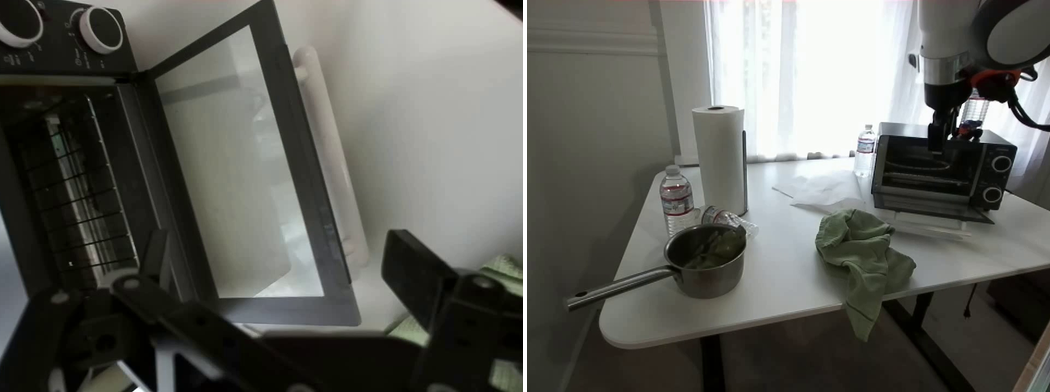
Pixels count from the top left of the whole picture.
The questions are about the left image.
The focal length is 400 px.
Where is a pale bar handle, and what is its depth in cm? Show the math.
Pixel: (331, 152)
Edges: (302, 48), (361, 267)
Span in the image = √((361 - 302)² + (267 - 48)²) = 227 px
Actual span ≈ 20.2 cm
Depth = focal length · actual span / span in the image = 400 · 20.2 / 227 = 35.6 cm
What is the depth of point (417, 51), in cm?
33.8
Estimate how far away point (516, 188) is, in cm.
32.3
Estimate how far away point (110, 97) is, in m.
0.440
